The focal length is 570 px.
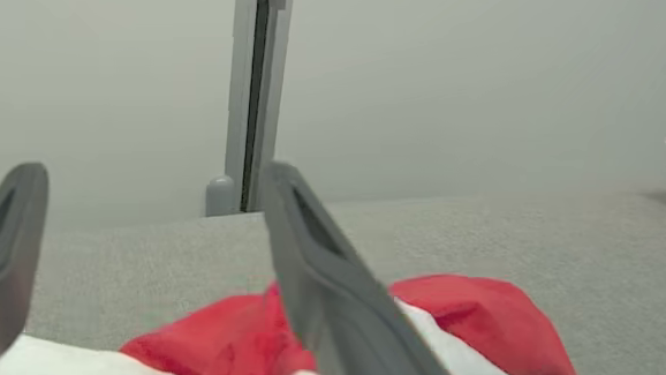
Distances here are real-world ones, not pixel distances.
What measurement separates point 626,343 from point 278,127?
51.2cm

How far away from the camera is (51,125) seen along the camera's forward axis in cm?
62.8

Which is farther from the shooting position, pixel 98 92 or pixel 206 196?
pixel 206 196

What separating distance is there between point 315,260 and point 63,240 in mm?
365

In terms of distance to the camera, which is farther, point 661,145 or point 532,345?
point 661,145

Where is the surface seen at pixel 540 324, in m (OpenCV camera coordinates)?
(0.088, 0.060, 0.287)

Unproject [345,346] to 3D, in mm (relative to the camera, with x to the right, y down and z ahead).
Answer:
(1, 20, 76)

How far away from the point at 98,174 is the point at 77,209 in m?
0.057

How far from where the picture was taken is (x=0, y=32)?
0.552 metres

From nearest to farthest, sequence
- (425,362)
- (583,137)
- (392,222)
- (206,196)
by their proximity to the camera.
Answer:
(425,362) → (392,222) → (206,196) → (583,137)

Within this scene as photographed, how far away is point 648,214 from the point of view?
562mm

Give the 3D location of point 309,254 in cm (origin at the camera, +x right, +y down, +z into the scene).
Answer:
(-0.4, 1.0, 8.7)

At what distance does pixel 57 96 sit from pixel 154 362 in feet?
1.637

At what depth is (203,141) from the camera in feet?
2.428

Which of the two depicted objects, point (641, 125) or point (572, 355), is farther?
point (641, 125)

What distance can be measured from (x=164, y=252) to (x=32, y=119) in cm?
34.2

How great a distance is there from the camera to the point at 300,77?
30.62 inches

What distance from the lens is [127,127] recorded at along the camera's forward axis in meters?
0.678

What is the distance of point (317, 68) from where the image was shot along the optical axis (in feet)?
2.569

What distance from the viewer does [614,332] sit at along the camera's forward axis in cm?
38.4

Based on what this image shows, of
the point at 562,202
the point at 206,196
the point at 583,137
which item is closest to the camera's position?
the point at 562,202

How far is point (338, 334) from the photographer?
0.078m

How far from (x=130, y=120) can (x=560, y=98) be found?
2.245 ft
